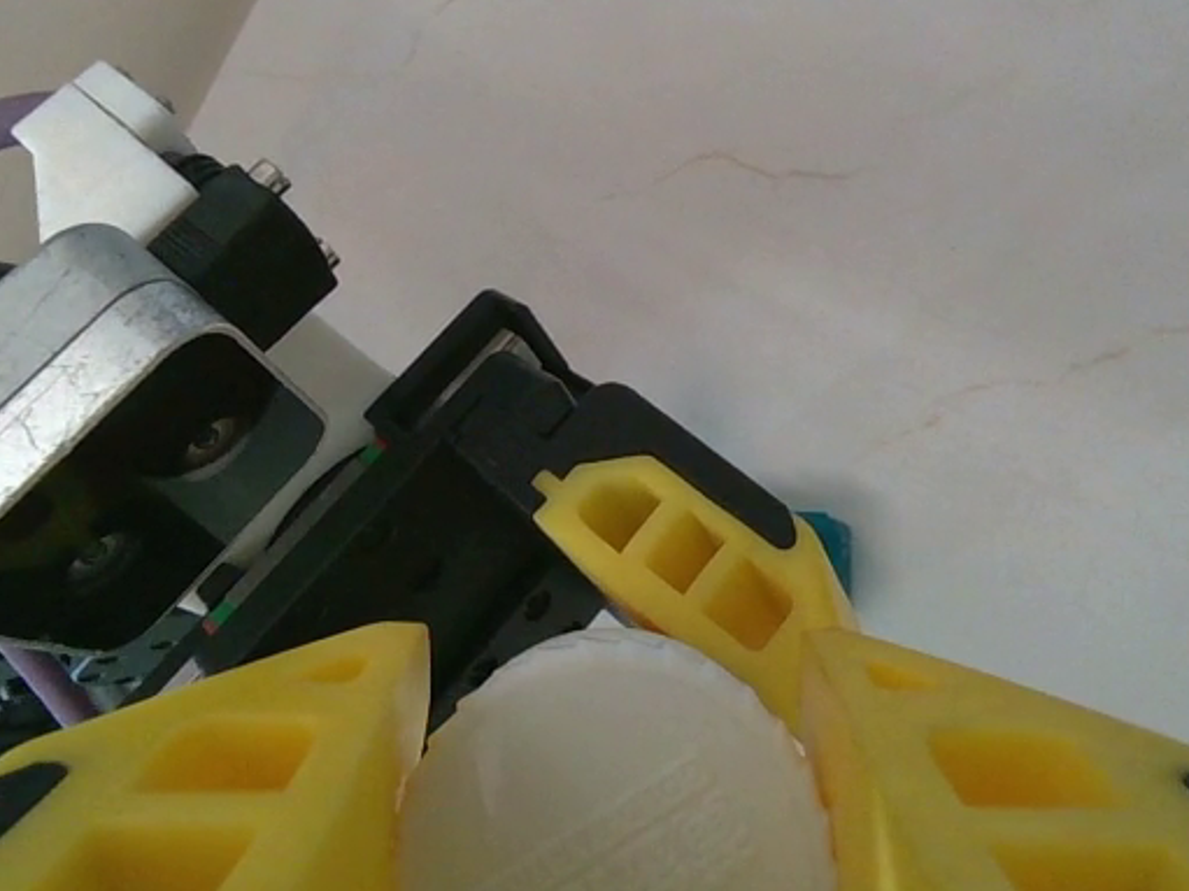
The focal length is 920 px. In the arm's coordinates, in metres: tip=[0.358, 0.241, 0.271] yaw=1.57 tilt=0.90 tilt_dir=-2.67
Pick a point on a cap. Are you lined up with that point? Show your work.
Cap: at (622, 785)
Spot straight below the gripper: (618, 668)
Error right in the image: about 0.008 m
Error up in the image: about -0.009 m
Image right, in the arm's axes = (cos(yaw), sin(yaw)) = (cos(1.57), sin(1.57)) = (0.001, 1.000)
Image up, in the arm's axes = (-sin(yaw), cos(yaw)) = (-1.000, 0.001)
Move = error right * image right + error up * image up = 0.008 * (0.001, 1.000) + (-0.009) * (-1.000, 0.001) = (0.009, 0.008) m
Goal = tip + move = (0.358, 0.241) + (0.009, 0.008) = (0.367, 0.249) m
Length of the move = sqrt(0.009^2 + 0.008^2) = 0.012 m
Lined up (within 0.02 m)? 0.012 < 0.02, so yes
